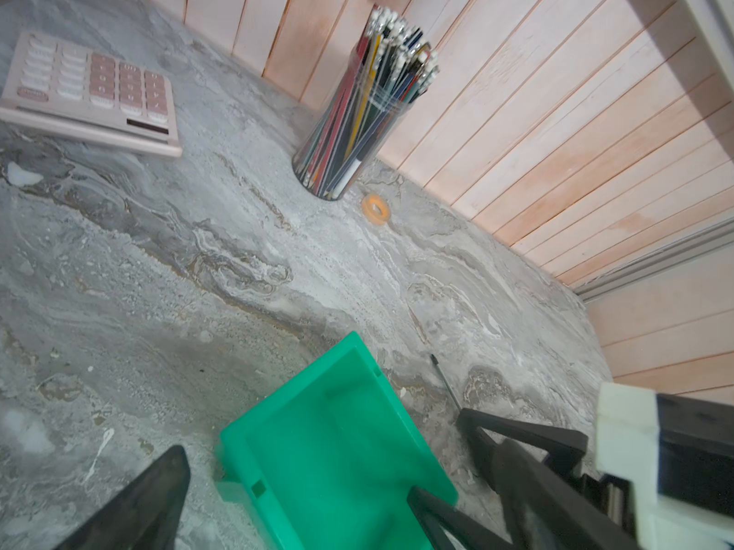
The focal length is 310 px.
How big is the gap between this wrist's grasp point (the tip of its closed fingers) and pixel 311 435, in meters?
0.198

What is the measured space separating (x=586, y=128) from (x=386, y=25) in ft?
1.423

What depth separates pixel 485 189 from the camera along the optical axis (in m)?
0.648

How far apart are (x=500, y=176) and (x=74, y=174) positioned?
64.3cm

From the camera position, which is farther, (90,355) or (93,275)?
(93,275)

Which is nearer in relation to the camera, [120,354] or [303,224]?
[120,354]

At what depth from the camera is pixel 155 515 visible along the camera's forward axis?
0.071 m

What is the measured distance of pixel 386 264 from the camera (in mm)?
437

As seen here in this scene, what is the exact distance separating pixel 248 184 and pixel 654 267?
2.945ft

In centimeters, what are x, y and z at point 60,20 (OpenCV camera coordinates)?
(-33.0, -25.6, 31.0)

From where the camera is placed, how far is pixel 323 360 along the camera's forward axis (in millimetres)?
224

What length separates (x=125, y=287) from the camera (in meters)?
0.235

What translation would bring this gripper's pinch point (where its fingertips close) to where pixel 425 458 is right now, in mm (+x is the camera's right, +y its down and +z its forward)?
(52, 78, 143)

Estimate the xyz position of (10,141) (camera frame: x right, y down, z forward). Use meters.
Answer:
(-0.293, -0.103, 0.232)

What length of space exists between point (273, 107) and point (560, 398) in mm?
638

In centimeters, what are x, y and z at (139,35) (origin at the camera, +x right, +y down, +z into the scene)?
(-28.3, -27.9, 36.6)

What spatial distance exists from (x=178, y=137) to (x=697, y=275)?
994 millimetres

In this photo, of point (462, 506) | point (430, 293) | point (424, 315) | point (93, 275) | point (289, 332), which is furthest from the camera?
point (430, 293)

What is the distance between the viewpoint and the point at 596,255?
786 mm

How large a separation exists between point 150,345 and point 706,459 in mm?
313

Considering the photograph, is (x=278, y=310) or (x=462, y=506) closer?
(x=278, y=310)

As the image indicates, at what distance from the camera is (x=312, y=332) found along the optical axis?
31.9cm

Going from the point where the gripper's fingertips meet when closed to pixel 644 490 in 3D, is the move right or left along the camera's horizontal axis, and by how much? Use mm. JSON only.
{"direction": "right", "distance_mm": 121}

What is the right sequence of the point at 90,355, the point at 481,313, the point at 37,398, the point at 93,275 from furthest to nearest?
the point at 481,313
the point at 93,275
the point at 90,355
the point at 37,398

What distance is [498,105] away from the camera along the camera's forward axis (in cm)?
52.5

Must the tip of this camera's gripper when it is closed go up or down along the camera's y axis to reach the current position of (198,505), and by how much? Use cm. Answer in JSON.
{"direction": "down", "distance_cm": 9.7}

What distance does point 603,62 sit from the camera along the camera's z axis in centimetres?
48.2
